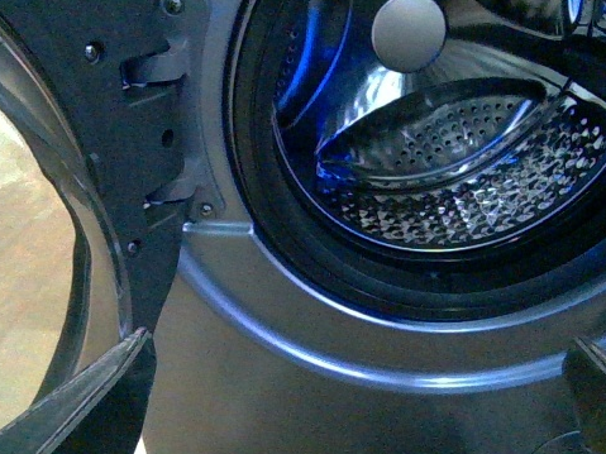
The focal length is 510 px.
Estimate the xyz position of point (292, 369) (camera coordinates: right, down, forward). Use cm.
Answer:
(-1.0, 14.0, 48.5)

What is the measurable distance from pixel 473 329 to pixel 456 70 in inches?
18.60

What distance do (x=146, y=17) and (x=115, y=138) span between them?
70 millimetres

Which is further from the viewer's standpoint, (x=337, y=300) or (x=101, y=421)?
(x=337, y=300)

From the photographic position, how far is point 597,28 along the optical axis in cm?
70.1

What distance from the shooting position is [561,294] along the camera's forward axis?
451 millimetres

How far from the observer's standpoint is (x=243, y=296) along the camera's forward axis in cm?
44.5

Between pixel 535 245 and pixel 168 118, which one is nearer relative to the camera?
pixel 168 118

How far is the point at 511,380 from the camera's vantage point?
48.0 centimetres

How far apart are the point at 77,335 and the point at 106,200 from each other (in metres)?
0.08

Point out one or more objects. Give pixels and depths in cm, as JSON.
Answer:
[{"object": "grey washing machine", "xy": [333, 414], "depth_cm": 51.8}]

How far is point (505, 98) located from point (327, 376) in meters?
0.56

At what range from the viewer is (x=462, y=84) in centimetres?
79.7

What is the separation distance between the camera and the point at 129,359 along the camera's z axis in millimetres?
87

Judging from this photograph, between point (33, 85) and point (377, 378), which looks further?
point (377, 378)

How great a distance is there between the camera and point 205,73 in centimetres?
34.7

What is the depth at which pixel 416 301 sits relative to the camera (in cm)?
45.9

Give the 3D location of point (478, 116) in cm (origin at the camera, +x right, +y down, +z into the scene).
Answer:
(28.1, -17.5, 81.2)
